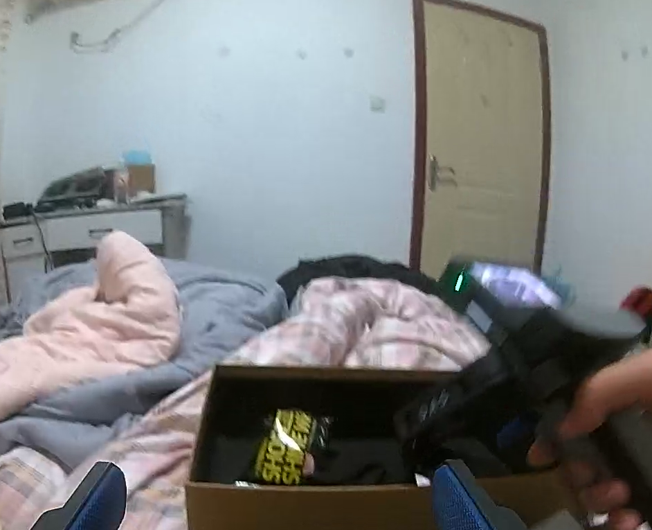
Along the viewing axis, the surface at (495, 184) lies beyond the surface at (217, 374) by 198.1 cm.
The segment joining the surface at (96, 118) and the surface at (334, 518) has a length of 231.6 cm.
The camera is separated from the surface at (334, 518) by 21.4 cm.
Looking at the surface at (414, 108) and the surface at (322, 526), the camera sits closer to the surface at (322, 526).
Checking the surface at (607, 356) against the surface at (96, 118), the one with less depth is the surface at (607, 356).
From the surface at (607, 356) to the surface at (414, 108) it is 231.0 cm.
